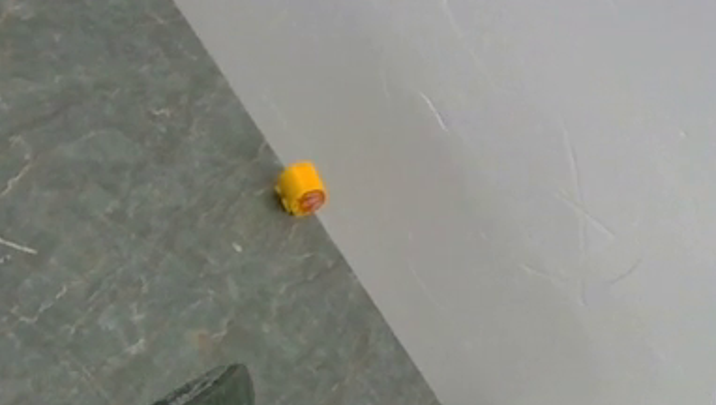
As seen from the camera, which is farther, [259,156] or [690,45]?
[259,156]

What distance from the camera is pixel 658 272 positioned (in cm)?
78.0

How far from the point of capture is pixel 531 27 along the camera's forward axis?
2.661 ft

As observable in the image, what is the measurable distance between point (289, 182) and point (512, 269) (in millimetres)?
248

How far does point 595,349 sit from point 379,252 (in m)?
0.265

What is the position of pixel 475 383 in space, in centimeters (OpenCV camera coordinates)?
(13.2, 20.3, 89.2)

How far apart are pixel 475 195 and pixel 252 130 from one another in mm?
250

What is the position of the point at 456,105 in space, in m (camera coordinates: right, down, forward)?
(0.106, -0.101, 0.859)

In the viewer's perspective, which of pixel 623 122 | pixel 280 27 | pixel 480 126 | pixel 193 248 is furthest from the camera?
pixel 280 27

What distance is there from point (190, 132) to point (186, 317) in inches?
8.71

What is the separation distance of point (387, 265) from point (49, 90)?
1.248 feet

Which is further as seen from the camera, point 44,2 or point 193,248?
point 44,2

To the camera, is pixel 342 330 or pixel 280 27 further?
pixel 280 27

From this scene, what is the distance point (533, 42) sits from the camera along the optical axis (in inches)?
31.99

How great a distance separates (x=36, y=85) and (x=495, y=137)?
1.377 ft

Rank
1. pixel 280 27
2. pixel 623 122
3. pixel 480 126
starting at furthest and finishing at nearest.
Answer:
pixel 280 27 > pixel 480 126 > pixel 623 122

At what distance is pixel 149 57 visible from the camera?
85.0cm

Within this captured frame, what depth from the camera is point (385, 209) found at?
91.5 centimetres

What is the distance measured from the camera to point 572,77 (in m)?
0.797

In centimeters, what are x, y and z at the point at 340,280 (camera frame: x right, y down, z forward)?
(-1.6, 8.3, 86.8)

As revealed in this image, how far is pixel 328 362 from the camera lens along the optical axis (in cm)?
77.3

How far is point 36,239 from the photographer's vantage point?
24.31 inches

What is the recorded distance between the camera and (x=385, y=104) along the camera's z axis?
2.948 feet
